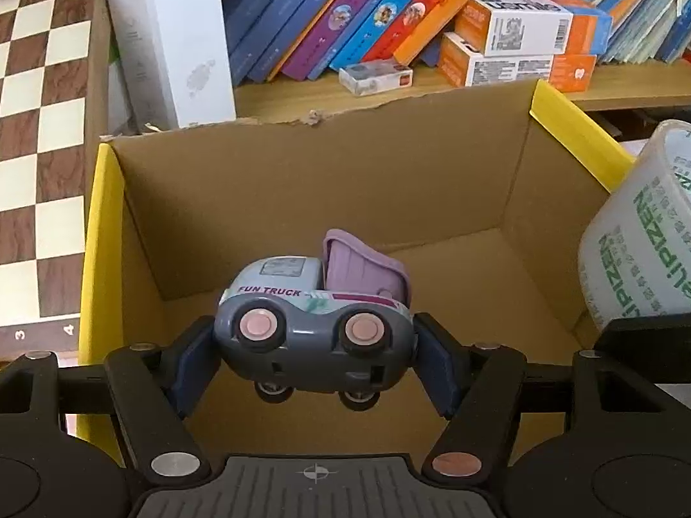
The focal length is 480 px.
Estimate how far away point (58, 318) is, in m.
0.211
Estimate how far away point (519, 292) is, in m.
0.283
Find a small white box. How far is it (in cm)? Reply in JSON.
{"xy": [379, 76], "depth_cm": 37.7}
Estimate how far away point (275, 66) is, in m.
0.388
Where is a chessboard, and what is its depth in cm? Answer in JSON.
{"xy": [8, 122], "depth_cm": 24.2}
